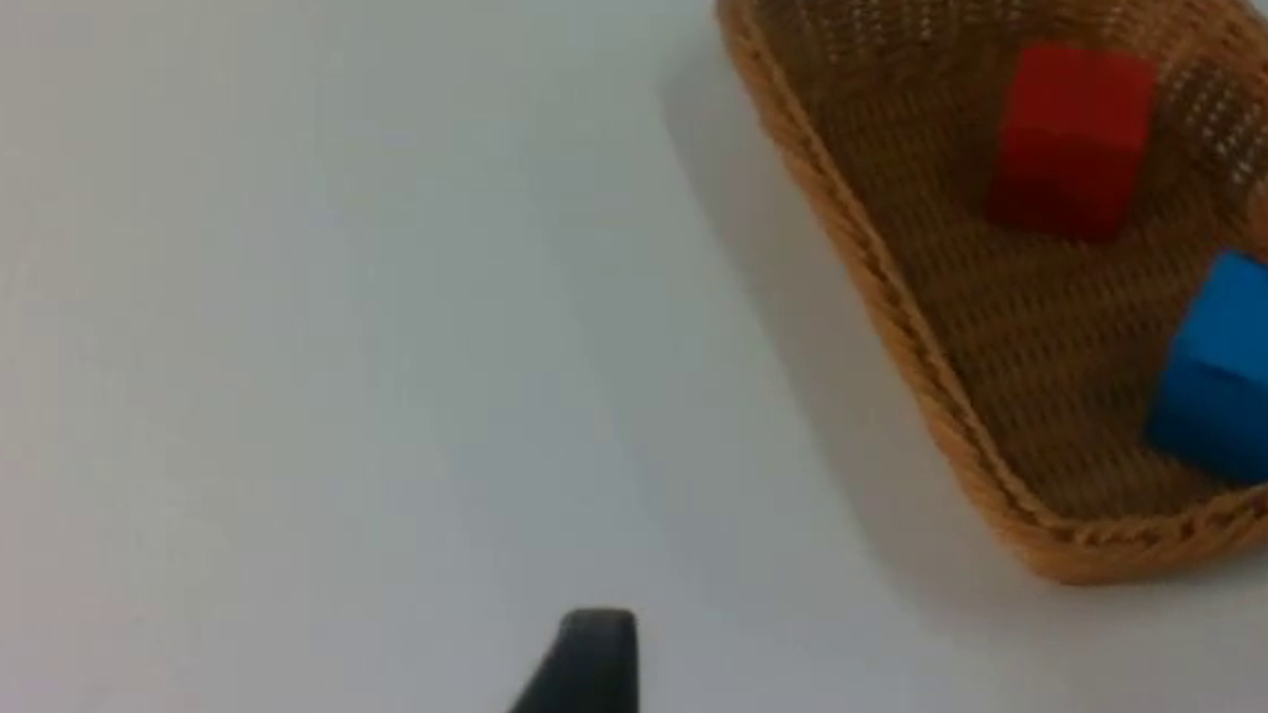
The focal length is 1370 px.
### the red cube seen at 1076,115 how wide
0.049 m

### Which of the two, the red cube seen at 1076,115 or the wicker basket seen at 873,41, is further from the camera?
the wicker basket

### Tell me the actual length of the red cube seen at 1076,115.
0.069 m

